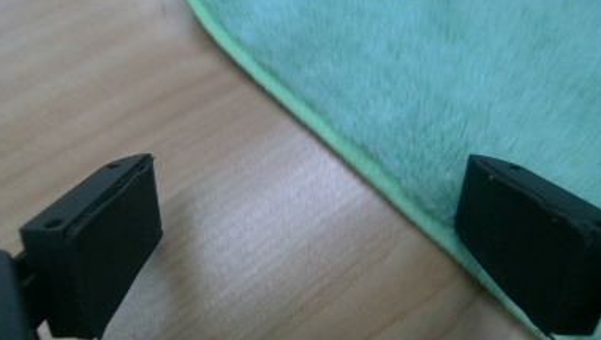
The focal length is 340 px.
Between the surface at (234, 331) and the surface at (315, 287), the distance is 0.025 meters.
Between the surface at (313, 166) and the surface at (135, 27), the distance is 0.090 meters.
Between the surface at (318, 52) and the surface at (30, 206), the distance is 0.110 meters.
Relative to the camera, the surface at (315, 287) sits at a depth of 0.097 meters.
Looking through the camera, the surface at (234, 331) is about 0.092 meters away.
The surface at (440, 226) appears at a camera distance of 0.105 meters.
